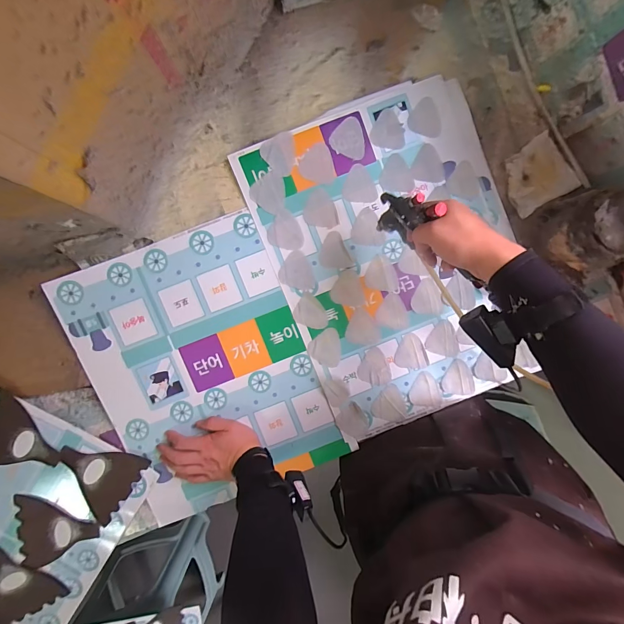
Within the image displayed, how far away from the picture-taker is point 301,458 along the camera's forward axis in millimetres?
589

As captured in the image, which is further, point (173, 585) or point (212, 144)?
point (173, 585)

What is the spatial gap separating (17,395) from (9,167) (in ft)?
1.55

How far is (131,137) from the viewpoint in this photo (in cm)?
41.5

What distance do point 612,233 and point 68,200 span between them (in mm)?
695

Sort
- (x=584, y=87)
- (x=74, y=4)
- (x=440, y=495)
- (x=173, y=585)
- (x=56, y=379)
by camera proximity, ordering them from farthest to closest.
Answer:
(x=173, y=585) → (x=56, y=379) → (x=584, y=87) → (x=440, y=495) → (x=74, y=4)

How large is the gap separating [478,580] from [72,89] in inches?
21.02

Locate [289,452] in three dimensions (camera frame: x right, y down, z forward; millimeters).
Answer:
(-40, 248, 582)

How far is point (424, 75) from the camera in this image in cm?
54.8

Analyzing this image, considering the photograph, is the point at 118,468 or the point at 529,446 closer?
the point at 529,446

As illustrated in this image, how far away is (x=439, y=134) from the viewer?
0.55 meters

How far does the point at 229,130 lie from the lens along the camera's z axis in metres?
0.54

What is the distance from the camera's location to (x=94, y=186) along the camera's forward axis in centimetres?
38.9

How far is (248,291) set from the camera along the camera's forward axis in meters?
0.56

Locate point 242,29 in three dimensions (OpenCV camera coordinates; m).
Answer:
(-0.103, -0.419, 0.490)

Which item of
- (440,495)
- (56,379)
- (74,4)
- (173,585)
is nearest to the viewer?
(74,4)

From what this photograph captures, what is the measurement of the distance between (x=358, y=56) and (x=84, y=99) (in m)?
0.42

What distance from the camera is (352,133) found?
539 millimetres

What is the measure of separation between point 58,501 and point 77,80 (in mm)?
686

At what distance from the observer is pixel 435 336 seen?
1.891 ft

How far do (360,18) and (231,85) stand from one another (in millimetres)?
236

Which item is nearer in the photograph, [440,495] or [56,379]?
[440,495]

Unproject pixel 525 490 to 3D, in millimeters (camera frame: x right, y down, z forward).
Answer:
(250, 209, 387)
